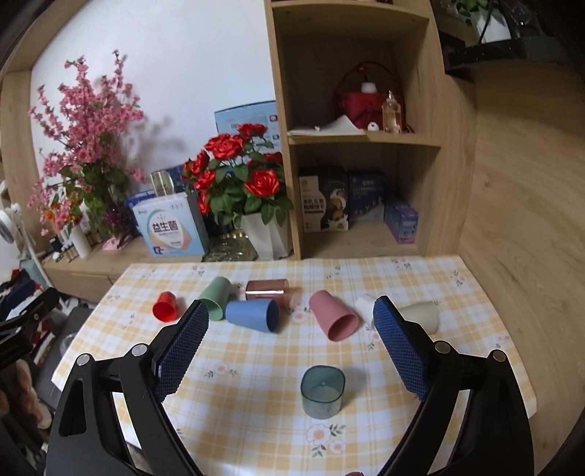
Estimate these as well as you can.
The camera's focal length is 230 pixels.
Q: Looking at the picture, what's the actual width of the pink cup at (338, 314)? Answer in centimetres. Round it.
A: 6 centimetres
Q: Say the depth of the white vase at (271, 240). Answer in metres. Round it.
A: 0.67 metres
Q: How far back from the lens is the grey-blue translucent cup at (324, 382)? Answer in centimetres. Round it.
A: 33 centimetres
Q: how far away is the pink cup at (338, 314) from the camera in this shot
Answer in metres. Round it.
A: 0.40 metres
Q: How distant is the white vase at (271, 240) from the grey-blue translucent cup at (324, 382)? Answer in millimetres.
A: 436 millimetres
